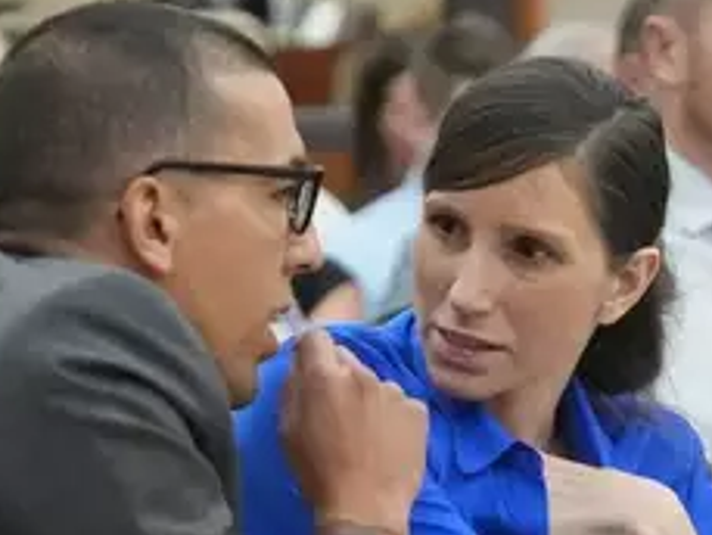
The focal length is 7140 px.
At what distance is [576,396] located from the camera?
6324 millimetres

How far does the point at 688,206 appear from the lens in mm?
9815

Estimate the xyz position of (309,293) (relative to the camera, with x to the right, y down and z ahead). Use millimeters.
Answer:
(-80, 46, 12294)

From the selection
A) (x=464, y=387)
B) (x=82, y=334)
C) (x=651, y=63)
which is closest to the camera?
(x=82, y=334)

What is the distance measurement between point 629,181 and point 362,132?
33.5 ft

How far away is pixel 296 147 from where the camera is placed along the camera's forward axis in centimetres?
516

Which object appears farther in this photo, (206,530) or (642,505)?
(642,505)

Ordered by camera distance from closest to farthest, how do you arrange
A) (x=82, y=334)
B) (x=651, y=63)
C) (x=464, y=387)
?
(x=82, y=334), (x=464, y=387), (x=651, y=63)

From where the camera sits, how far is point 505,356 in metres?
5.97

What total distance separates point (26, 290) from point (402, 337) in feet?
4.54

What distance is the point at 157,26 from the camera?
5.16 m

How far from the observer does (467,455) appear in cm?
597

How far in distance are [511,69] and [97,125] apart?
1.15 m

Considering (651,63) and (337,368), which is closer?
(337,368)

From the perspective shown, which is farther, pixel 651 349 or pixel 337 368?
pixel 651 349

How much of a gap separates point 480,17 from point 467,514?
11.2m

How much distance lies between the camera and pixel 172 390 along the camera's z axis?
476cm

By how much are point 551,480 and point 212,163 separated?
1.05 meters

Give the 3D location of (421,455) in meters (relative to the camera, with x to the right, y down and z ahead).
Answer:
(0.05, 0.14, 5.32)

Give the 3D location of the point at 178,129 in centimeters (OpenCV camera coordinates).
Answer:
(-13, -10, 508)

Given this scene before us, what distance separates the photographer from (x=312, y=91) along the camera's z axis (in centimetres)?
1914

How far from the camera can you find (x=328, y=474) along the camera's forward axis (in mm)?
5269

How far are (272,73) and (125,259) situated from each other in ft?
0.84
